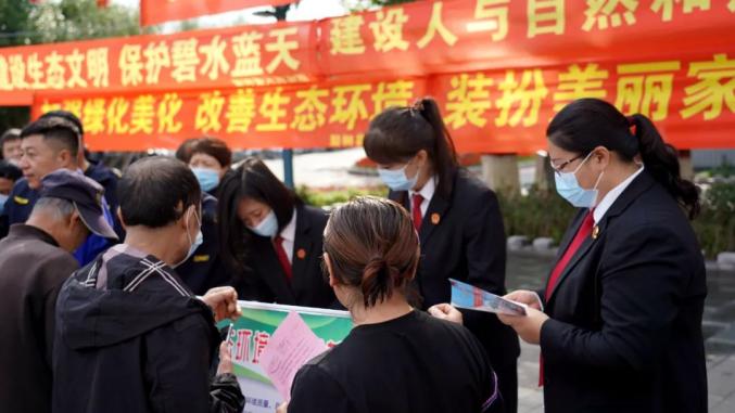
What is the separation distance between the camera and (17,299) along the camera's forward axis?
229 centimetres

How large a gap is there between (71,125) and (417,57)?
188 cm

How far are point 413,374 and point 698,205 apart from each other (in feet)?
3.74

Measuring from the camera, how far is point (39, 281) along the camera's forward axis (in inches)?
90.4

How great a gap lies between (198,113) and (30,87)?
1891 millimetres

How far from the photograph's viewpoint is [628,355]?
2.00 meters

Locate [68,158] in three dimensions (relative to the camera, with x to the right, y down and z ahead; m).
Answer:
(-1.50, -0.24, 4.07)

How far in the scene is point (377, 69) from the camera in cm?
476

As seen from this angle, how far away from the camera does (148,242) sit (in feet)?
6.59

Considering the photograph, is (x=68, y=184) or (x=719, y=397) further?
(x=719, y=397)

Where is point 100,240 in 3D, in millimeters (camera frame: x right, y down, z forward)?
(-1182, 149, 3586)

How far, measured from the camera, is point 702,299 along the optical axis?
2148 millimetres

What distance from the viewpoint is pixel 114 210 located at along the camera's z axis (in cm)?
400

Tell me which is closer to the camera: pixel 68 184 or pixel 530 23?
pixel 68 184

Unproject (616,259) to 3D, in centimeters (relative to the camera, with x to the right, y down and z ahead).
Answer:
(63, 13, 205)

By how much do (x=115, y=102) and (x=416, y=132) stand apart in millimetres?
4093

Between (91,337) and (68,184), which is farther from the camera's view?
(68,184)

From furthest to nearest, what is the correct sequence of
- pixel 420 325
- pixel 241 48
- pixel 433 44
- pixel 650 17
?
pixel 241 48, pixel 433 44, pixel 650 17, pixel 420 325

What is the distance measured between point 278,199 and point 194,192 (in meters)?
1.03

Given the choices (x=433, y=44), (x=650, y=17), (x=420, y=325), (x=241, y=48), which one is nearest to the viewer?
(x=420, y=325)

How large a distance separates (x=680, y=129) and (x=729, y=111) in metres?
0.27

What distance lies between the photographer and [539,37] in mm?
4008

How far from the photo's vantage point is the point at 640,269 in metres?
2.01
